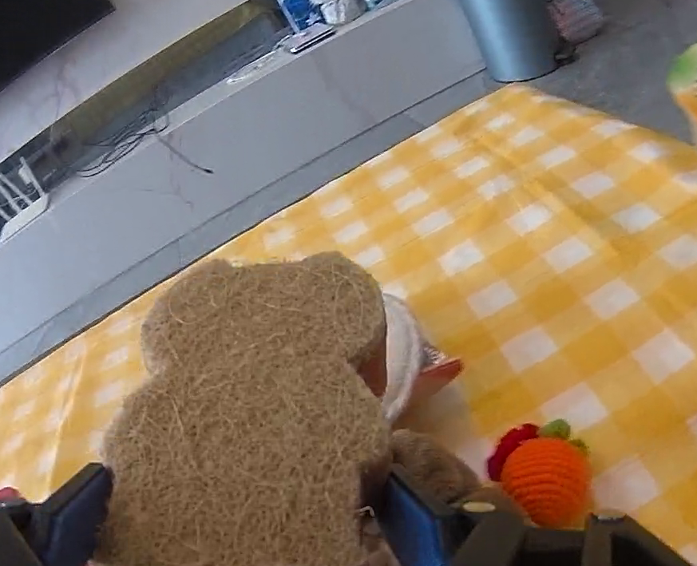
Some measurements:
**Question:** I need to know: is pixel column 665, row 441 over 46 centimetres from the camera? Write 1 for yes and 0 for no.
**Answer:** 0

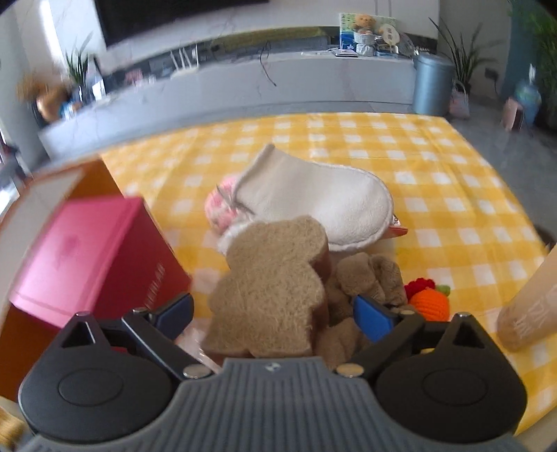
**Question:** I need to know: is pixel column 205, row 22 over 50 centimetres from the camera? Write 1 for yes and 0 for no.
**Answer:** 1

